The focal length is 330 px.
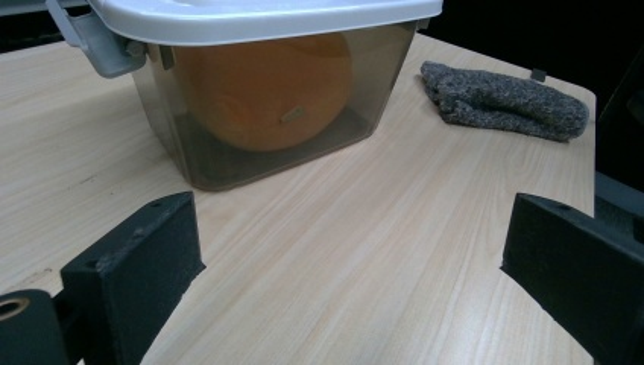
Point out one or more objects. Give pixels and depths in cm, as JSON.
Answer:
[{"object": "grey latch", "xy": [97, 46], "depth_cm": 17.1}, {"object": "box", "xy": [266, 152], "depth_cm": 25.6}]

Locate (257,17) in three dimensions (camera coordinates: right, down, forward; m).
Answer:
(-0.033, -0.084, 0.167)

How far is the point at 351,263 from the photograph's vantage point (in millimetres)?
224

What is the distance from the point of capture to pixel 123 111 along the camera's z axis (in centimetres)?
31.6

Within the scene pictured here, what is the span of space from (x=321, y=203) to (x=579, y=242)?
199mm

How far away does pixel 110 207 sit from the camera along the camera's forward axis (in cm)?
23.2

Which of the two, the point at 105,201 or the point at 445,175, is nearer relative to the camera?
the point at 105,201

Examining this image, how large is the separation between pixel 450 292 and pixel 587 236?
6.44 inches

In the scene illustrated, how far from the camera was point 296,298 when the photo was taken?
0.658ft

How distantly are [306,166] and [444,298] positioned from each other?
151 millimetres

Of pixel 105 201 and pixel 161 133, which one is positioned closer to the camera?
pixel 105 201

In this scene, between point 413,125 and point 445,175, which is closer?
point 445,175

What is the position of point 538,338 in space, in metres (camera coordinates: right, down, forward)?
(0.133, 0.096, 0.201)

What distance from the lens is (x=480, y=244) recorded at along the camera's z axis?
0.250m

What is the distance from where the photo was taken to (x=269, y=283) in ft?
0.674

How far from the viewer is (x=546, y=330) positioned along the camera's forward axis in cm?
20.6

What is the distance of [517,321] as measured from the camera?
0.208m

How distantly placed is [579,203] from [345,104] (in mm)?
235
